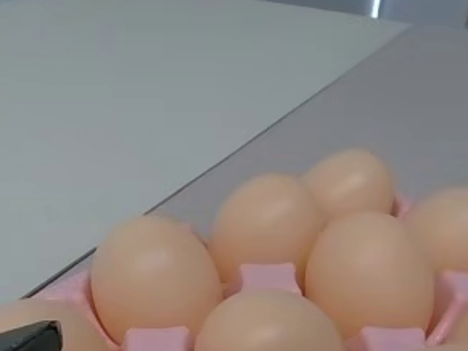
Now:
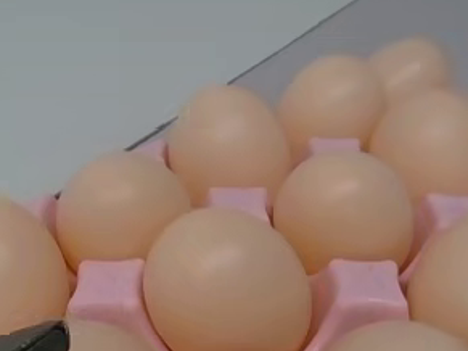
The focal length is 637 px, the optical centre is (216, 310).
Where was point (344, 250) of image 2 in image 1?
out of view
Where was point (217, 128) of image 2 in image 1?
[137, 261]
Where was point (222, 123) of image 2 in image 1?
[142, 256]
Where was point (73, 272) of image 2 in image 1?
out of view
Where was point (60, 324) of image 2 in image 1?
on the gripper
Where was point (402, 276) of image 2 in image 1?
out of view
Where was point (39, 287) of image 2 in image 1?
out of view
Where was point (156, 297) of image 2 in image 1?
out of view
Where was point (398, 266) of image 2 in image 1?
out of view
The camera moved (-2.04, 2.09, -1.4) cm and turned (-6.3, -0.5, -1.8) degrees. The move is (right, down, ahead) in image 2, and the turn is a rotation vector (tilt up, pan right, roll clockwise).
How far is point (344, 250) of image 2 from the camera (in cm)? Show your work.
Match in image 1: out of view, so can't triangulate
Depth by eye ≈ 16.5 cm
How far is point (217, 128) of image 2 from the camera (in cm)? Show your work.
Match in image 1: (137, 261)
Lens distortion: small
Corrected for the turn = (137, 261) rotated by (6.3, 0.5, 1.8) degrees = (144, 187)
Disparity in x = 144 − 217 = -73 px
Pixels from centre = 144 − 216 = -72 px
Depth = (focal length × move right − pixels from centre × move ahead) / disparity = (637 × (-2.04) − (-72) × (-1.4)) / (-73) = (-1299.48 − 100.8) / (-73) = -1400.28 / (-73) = 19.2 cm
